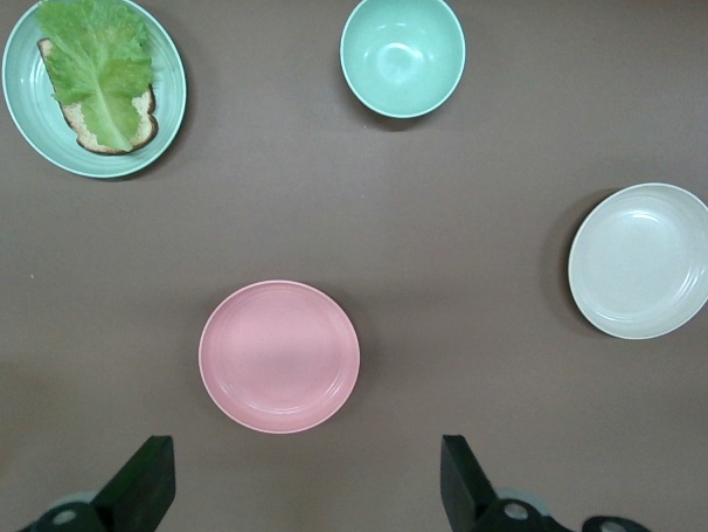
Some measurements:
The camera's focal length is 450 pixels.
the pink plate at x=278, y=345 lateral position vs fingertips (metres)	left by 0.066
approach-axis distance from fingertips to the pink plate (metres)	0.409
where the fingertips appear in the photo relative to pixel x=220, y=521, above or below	above
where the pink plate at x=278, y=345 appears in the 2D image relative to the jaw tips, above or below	above
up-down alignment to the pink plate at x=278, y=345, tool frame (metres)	down by 0.065
